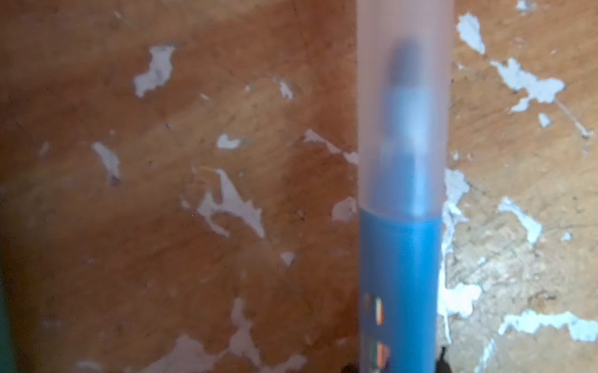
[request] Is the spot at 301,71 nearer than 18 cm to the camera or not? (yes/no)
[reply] yes
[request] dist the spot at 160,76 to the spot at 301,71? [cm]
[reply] about 3 cm
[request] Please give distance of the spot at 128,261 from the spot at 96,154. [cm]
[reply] about 2 cm
